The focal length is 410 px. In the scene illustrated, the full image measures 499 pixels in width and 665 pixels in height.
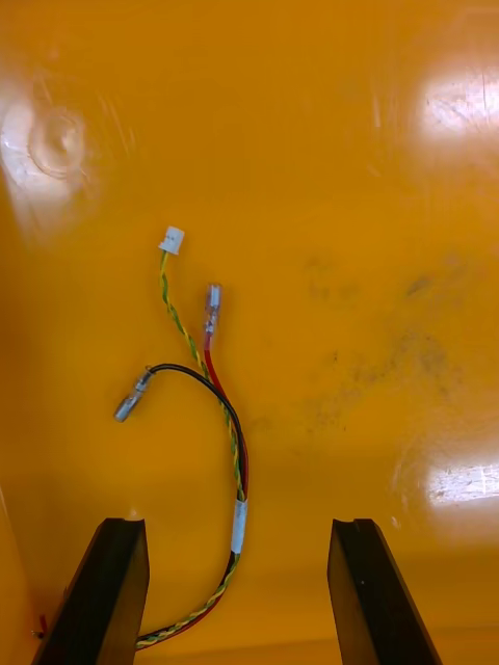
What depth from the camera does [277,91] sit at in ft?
0.421

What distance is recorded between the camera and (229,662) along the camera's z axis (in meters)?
0.177

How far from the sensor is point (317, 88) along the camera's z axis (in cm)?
12.9

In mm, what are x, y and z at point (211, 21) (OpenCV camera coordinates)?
(-9, -95, 123)

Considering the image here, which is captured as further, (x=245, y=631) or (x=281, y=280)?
(x=245, y=631)

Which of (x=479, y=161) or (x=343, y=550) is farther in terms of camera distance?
(x=479, y=161)

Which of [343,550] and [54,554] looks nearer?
[343,550]

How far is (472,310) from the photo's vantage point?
147 mm

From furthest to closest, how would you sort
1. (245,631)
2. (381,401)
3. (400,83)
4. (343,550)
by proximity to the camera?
(245,631) → (381,401) → (400,83) → (343,550)

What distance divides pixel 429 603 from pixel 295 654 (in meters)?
0.063

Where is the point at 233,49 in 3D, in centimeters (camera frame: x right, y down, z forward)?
(-0.2, -8.7, 12.5)

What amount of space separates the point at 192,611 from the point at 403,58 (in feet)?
0.732

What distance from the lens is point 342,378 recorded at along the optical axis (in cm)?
15.1

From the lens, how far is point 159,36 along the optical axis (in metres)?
0.124

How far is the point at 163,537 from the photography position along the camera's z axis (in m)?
0.165

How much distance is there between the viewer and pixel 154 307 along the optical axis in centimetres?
14.3

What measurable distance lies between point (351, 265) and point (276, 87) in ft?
0.203

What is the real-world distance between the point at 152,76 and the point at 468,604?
243mm

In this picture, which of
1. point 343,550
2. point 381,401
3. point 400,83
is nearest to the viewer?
point 343,550

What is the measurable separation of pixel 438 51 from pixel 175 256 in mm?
105

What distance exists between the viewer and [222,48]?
0.125 m

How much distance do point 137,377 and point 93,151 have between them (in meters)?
0.077

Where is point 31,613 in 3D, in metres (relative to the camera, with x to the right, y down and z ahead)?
(-0.088, 0.119, 0.171)
